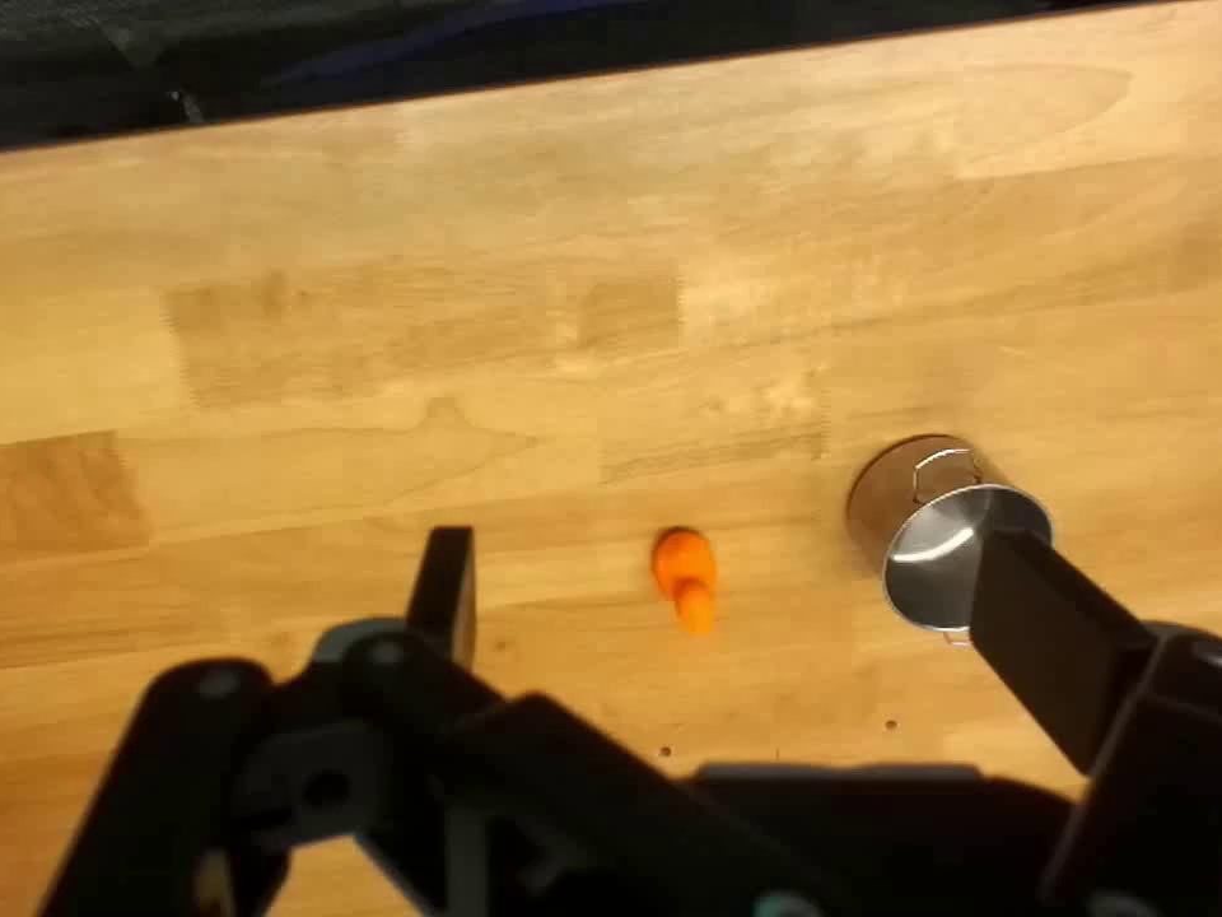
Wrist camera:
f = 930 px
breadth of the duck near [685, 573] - 38 mm
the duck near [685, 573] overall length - 60 mm
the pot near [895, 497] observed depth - 531 mm
